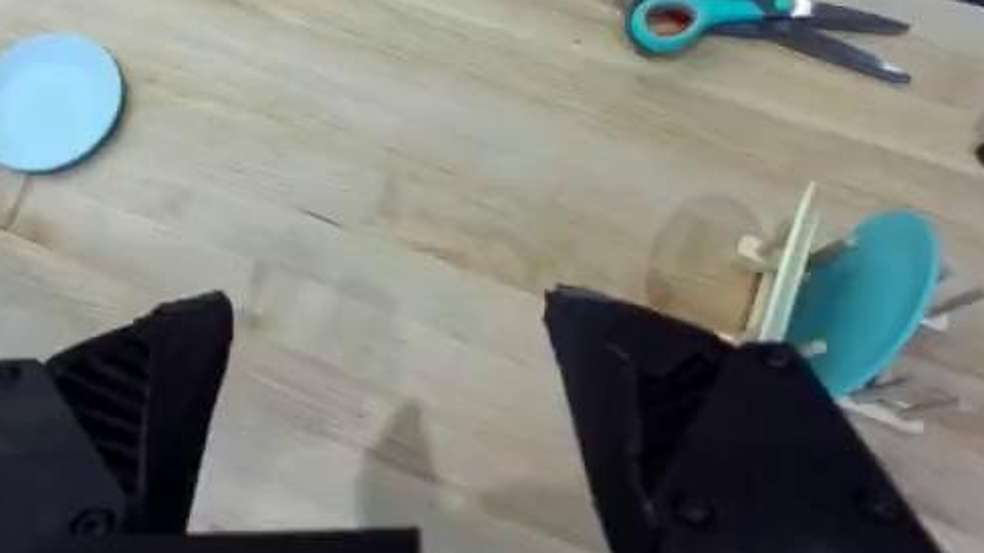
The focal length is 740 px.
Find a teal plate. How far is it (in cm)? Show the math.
Position in the image: (866, 291)
Edges: (825, 340), (935, 239)
Size in the image = sqrt((935 - 825)^2 + (340 - 239)^2) = 149 px
Physical size ≈ 7.5 cm
Depth = focal length * physical size / size in the image = 740 * 7.5 / 149 = 37.2 cm
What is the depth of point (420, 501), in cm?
45.1
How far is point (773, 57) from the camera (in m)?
0.525
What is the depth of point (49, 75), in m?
0.559
